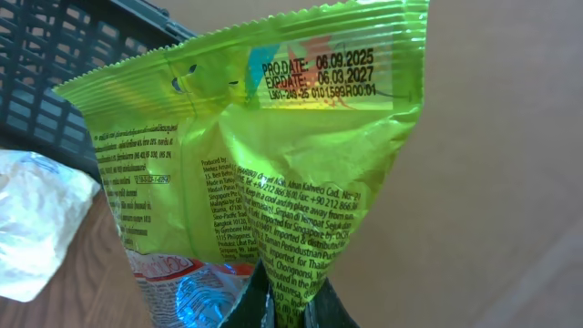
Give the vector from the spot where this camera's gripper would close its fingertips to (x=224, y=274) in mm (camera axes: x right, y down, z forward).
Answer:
(-24, 7, 16)

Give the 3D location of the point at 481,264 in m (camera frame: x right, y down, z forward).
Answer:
(0.168, 0.089, 0.256)

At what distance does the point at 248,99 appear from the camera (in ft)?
0.288

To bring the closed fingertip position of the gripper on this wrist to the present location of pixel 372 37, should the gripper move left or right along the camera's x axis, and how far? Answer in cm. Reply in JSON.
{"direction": "right", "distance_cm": 2.0}

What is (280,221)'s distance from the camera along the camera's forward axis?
7.6 cm

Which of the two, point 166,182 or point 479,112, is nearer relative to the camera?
point 166,182

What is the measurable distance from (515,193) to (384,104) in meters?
0.257

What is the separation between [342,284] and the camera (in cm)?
38.0

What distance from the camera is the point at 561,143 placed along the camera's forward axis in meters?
0.245

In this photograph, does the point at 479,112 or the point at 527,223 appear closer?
the point at 527,223

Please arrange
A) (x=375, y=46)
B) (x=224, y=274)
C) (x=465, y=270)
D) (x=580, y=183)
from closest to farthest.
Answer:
1. (x=375, y=46)
2. (x=224, y=274)
3. (x=580, y=183)
4. (x=465, y=270)

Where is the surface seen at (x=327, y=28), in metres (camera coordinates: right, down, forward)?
(0.010, -0.033, 0.073)

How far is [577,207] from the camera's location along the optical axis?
0.721 ft

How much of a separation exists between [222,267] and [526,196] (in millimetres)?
267

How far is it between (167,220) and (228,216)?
0.029 m

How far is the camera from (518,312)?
22.2 cm

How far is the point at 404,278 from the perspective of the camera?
0.311m

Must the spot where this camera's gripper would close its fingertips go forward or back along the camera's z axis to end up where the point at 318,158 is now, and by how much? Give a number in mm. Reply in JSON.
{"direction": "back", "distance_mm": 17}

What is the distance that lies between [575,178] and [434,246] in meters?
0.126

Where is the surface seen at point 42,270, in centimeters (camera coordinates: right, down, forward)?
(-25.6, 11.2, 30.4)

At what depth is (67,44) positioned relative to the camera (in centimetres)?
37.6

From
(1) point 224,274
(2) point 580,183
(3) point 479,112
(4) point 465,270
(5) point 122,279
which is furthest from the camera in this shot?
(5) point 122,279

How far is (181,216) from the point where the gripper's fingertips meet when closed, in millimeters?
46

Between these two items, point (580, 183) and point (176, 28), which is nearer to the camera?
point (580, 183)

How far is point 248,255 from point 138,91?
6.9cm

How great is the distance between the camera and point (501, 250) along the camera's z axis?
24.8 cm
